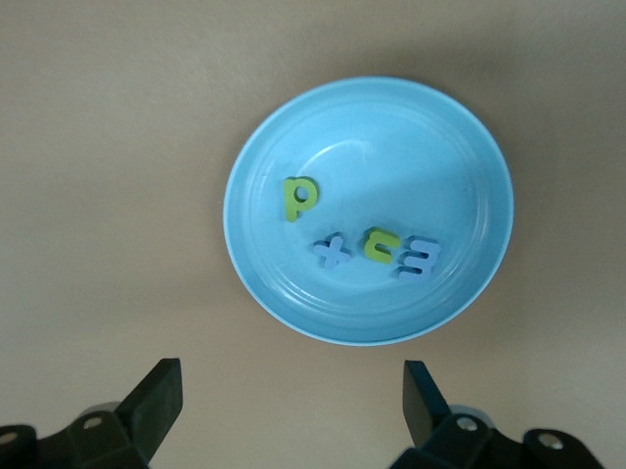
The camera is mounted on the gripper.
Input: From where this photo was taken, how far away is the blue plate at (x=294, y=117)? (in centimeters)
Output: 24.9
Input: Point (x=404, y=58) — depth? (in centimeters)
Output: 24.5
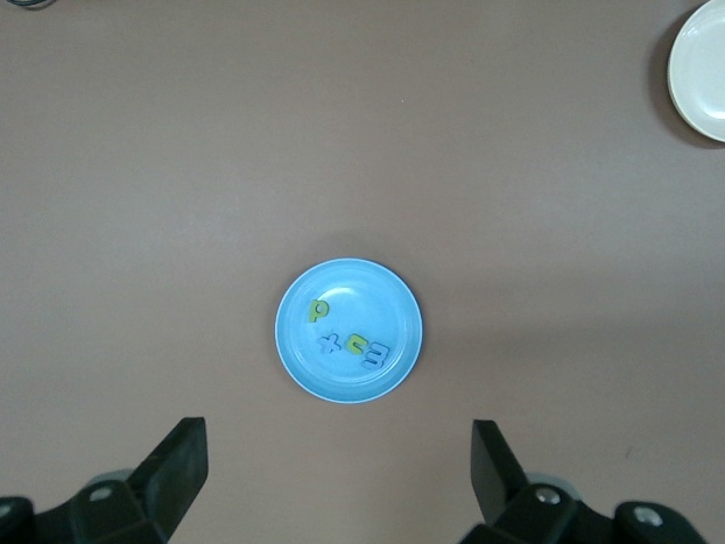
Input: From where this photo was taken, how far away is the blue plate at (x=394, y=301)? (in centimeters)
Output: 62.7
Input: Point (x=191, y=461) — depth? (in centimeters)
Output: 13.9
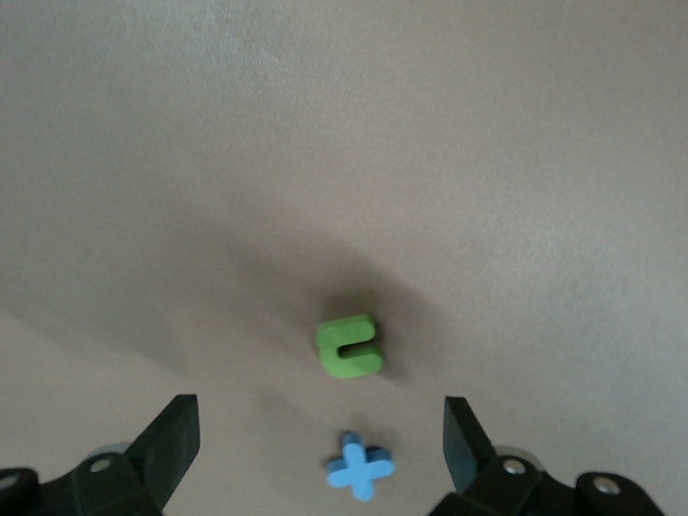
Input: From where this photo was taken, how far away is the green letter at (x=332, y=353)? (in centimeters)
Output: 16.9
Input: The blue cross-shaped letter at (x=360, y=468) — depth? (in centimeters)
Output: 18.1
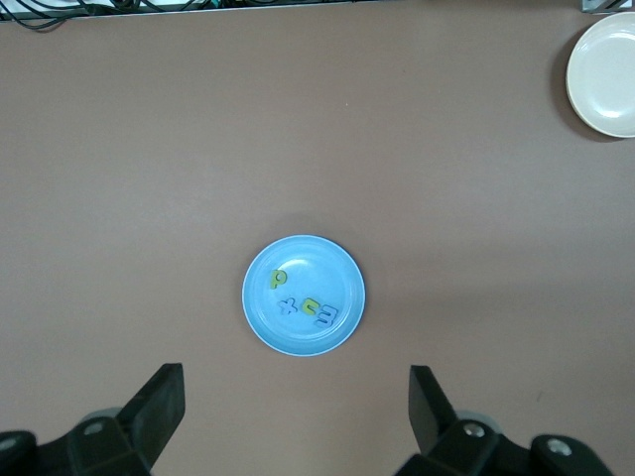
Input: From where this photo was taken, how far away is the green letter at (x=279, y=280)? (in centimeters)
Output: 64.1
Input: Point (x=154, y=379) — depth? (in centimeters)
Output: 13.5
